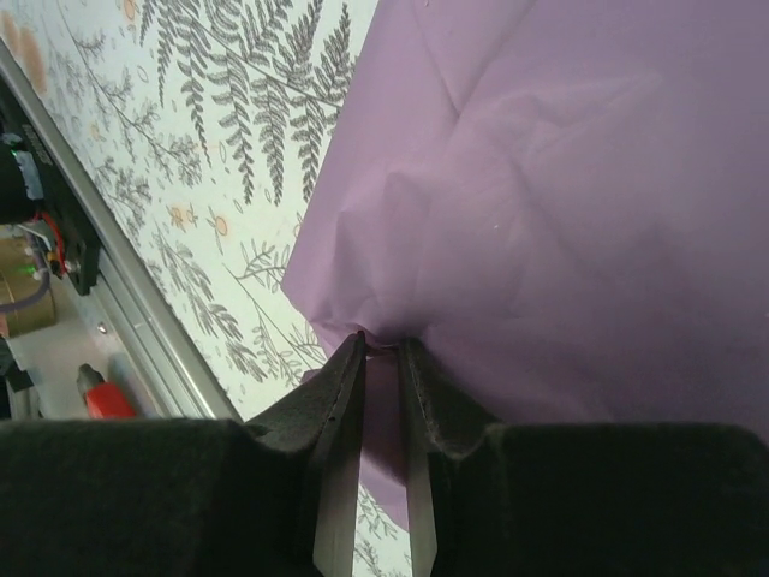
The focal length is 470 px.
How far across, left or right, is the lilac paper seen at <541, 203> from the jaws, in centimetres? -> 3.7 to the right
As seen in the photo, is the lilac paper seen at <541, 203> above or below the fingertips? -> above
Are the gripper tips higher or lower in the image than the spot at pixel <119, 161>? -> lower
